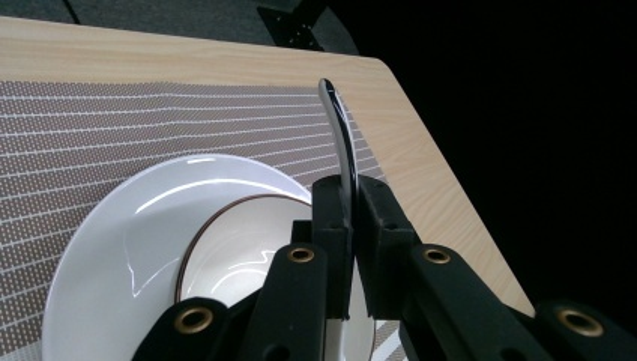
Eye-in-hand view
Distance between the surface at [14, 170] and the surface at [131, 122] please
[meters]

0.072 m

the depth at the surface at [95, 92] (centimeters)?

22.5 cm

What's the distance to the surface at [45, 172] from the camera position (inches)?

7.3 in

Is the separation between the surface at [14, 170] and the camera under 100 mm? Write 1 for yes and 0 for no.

0

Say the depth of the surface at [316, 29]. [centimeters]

161.1 cm

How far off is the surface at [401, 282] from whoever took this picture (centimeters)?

7.7 cm

